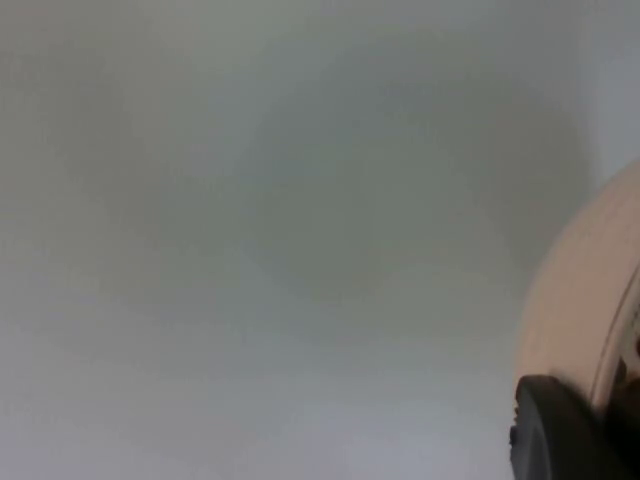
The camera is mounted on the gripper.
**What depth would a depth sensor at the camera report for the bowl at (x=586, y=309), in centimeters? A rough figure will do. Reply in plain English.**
It's roughly 11 centimetres from the lens.

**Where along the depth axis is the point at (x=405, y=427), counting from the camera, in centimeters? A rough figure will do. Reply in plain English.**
It's about 26 centimetres away.

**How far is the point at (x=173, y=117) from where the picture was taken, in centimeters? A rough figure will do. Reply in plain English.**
I'd estimate 24 centimetres.

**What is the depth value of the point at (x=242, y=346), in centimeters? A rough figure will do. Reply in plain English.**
I'd say 24 centimetres.

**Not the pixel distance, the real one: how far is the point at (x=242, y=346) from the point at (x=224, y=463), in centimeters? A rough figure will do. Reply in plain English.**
About 5 centimetres, straight-line.

